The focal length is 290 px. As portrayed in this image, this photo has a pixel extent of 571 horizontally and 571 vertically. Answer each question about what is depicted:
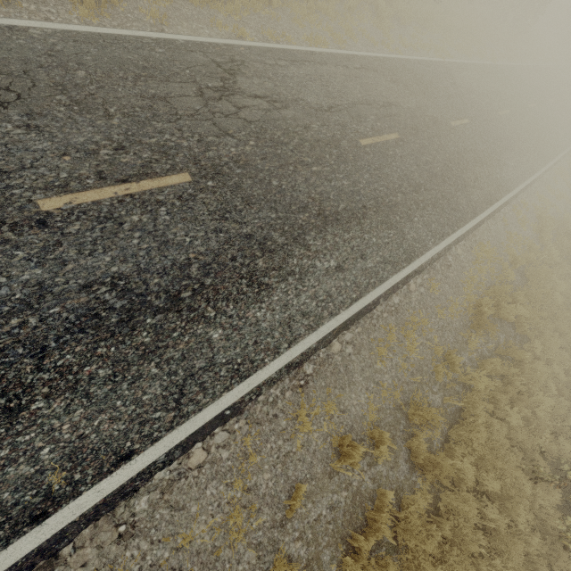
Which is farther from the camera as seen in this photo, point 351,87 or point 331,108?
point 351,87

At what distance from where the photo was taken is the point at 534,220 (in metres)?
12.3

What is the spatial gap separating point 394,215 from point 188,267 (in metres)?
5.56

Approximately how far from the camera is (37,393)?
327 centimetres

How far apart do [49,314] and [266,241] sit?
338cm

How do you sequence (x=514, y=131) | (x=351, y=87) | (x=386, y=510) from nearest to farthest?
(x=386, y=510) < (x=351, y=87) < (x=514, y=131)

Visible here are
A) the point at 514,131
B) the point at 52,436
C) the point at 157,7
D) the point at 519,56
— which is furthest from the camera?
the point at 519,56

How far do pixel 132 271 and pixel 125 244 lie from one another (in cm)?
45

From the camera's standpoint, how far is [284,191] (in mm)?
6031

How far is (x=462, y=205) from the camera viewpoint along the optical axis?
9.45 m

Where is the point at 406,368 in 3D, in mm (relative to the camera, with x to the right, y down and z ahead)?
(2592, 1789, 6121)

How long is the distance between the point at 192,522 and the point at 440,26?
23954 millimetres

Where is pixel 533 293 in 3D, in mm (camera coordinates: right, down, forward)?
(7866, 241, 9070)

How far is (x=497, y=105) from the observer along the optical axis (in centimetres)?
1490

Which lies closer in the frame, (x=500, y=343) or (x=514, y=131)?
(x=500, y=343)

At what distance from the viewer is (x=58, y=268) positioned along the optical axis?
12.3 ft

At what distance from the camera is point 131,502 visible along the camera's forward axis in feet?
11.3

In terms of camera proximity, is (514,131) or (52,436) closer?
(52,436)

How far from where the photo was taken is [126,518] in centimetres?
337

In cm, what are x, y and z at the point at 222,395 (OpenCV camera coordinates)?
(-92, 161, 418)

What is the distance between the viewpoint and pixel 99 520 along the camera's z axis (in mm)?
3264

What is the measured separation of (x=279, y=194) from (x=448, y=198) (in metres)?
6.30
